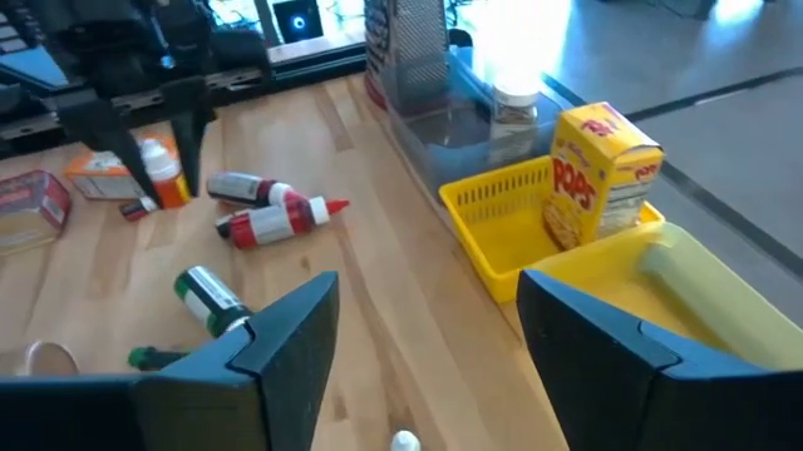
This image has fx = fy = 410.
- Along whichever side is longest, how long is the bottle seen at (274,223)? Give it in centimeters. Format: JSON
- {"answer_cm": 11.8}
- Find the true width of the bottle seen at (274,223). Give it in centimeters. Format: JSON
- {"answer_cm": 3.0}
- How wide does the yellow box seen at (606,155) measure? Give it in centimeters. Format: JSON
- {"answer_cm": 7.5}
- Camera distance of the yellow tray seen at (492,201)? Give it in centimeters. Format: JSON
- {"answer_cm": 39.4}
- How far apart, point to point, are the yellow tray seen at (492,201) and the bottle seen at (274,223)? Give it in centimeters. Format: JSON
- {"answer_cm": 21.4}
